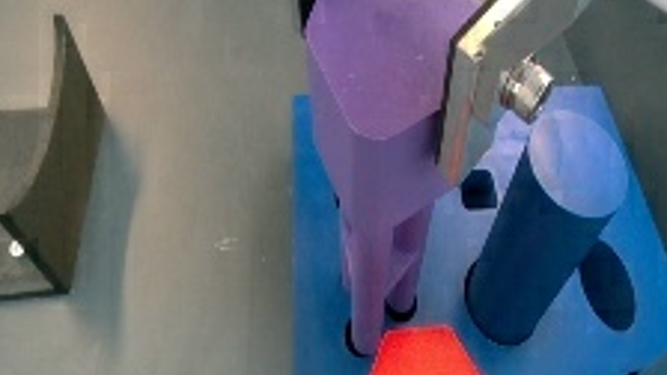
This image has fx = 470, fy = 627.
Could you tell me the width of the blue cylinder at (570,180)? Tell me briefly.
Close to 37 millimeters.

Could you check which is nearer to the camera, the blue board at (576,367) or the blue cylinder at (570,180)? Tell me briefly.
The blue cylinder is in front.

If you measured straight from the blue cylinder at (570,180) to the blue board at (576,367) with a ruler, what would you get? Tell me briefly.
My estimate is 110 millimeters.

